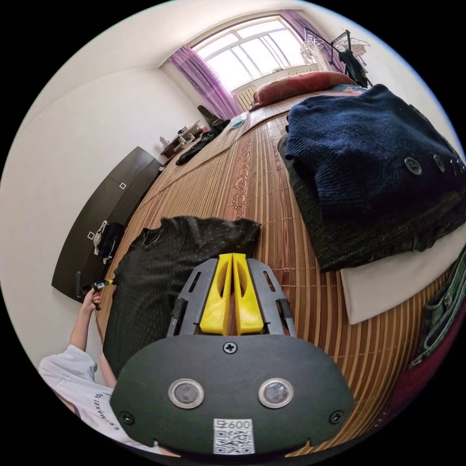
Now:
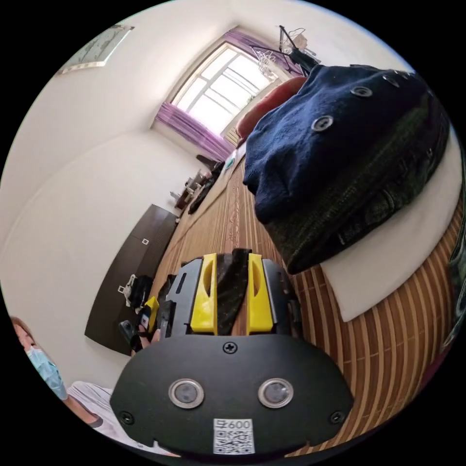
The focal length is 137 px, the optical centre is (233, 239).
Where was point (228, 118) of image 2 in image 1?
[246, 79]
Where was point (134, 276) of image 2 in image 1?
[105, 222]
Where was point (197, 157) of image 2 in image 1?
[199, 107]
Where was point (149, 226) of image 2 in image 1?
[129, 170]
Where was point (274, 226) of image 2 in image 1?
[321, 222]
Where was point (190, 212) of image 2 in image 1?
[178, 163]
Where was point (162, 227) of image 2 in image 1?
[143, 173]
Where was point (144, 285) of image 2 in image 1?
[115, 234]
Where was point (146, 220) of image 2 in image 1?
[127, 163]
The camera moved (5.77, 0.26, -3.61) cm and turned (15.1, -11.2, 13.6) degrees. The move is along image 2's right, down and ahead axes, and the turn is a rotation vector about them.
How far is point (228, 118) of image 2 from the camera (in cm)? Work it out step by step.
Match in image 1: (246, 79)
Lens distortion: too large to triangulate
Estimated depth ~ 298.1 cm
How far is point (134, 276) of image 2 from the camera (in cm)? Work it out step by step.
Match in image 1: (105, 222)
Lens distortion: too large to triangulate
Estimated depth ~ 115.0 cm
